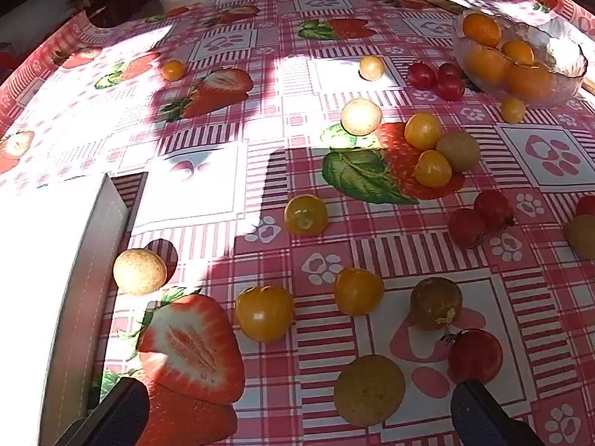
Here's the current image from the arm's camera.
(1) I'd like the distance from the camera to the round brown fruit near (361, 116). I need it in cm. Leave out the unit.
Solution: 20.8
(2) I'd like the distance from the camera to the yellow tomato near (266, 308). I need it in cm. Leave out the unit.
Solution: 14.1
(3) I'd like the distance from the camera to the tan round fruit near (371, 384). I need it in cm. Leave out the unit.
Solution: 12.0
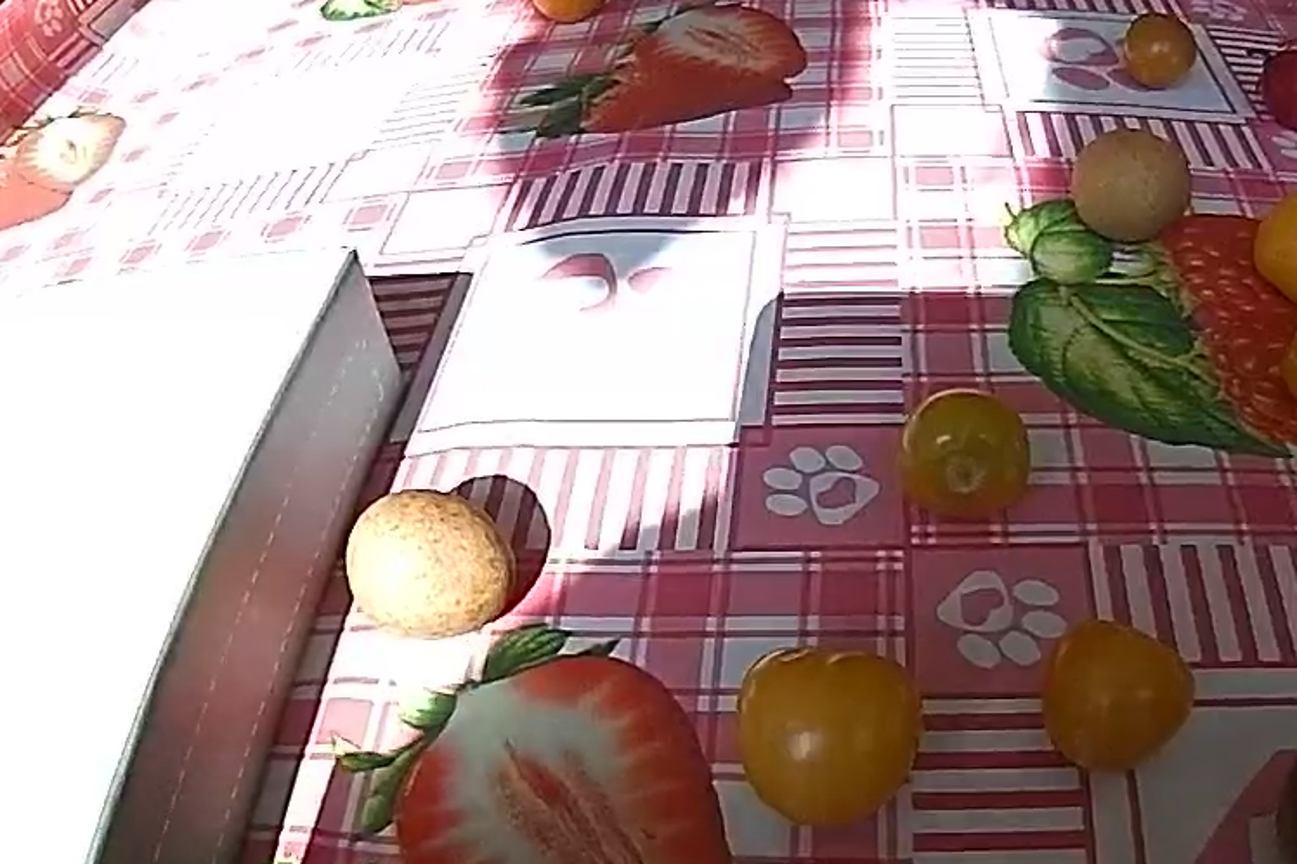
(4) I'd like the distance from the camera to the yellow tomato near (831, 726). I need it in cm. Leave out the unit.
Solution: 13.1
